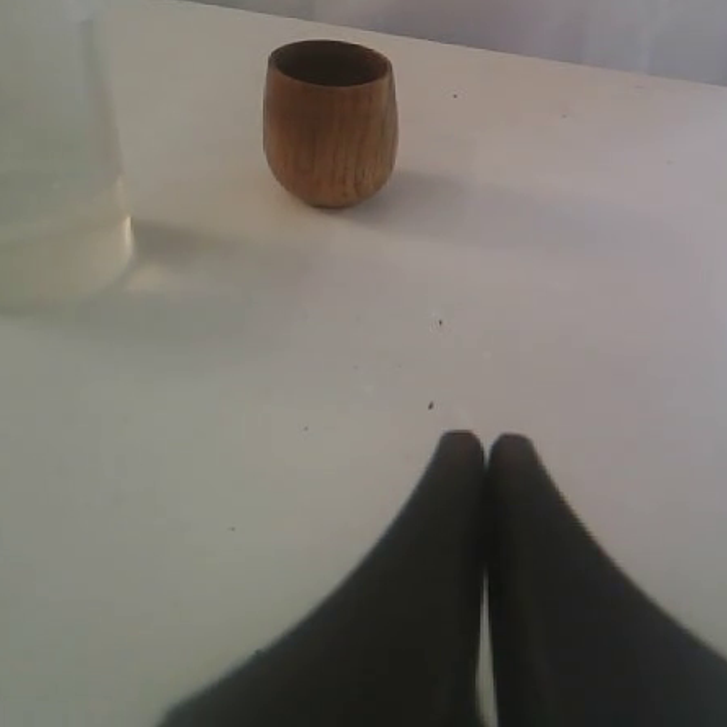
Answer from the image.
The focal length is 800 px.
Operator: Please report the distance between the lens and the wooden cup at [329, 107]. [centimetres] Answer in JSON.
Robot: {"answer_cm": 42}
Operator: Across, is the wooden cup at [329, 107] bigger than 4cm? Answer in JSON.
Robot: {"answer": true}
